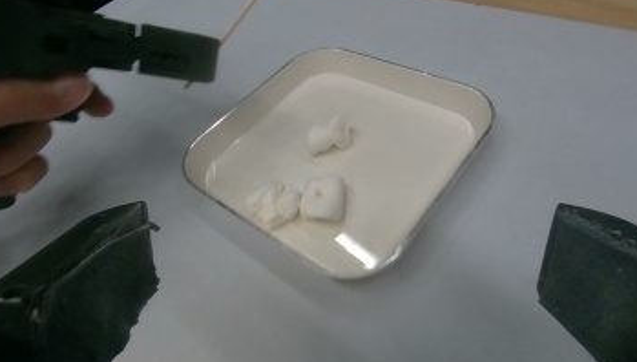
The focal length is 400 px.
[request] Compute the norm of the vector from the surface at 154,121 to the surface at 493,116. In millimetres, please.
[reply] 242 mm
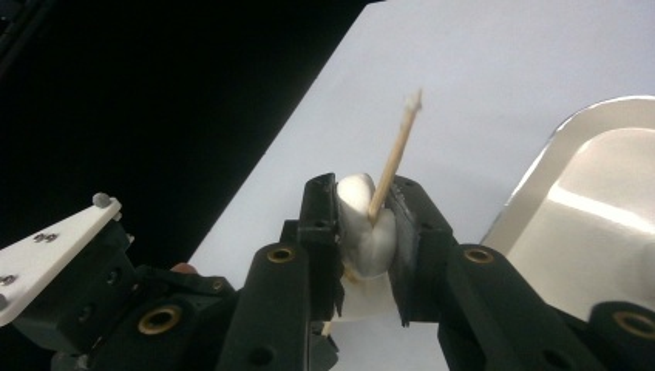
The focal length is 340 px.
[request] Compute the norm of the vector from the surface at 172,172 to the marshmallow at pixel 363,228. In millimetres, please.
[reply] 846 mm
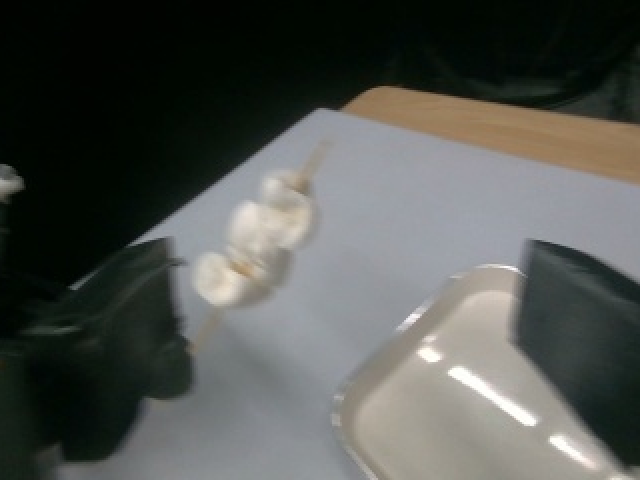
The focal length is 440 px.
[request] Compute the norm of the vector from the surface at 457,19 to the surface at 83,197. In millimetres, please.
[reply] 1224 mm
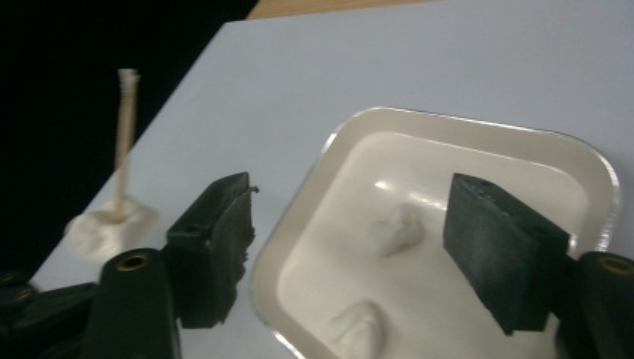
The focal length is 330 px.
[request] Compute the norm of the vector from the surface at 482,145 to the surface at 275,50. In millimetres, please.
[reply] 259 mm
